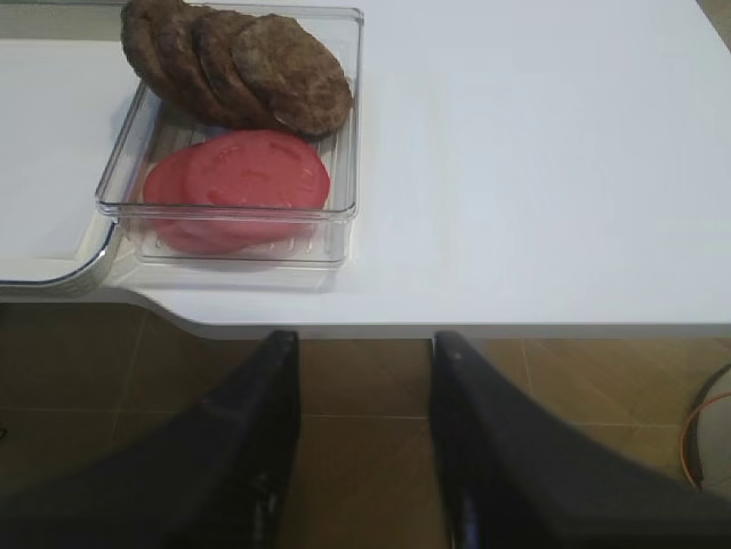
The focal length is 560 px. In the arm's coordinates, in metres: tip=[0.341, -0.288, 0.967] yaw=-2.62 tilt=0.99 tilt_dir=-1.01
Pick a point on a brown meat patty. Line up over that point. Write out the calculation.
Brown meat patty: pixel (174, 39)
Spot straight below the gripper: (381, 515)
Gap right in the image: about -0.119 m
Gap up in the image: about 0.246 m
Image right, in the arm's axes = (cos(yaw), sin(yaw)) = (cos(-2.62), sin(-2.62)) = (-0.867, -0.498)
Image up, in the arm's axes = (-sin(yaw), cos(yaw)) = (0.498, -0.867)
Move = gap right * image right + gap up * image up = -0.119 * (-0.867, -0.498) + 0.246 * (0.498, -0.867) = (0.226, -0.154) m
New position = tip + move = (0.341, -0.288) + (0.226, -0.154) = (0.567, -0.442) m
Length of the move = sqrt(0.226^2 + (-0.154)^2) = 0.273 m
Already lined up (within 0.02 m)? 0.273 >= 0.02, so no
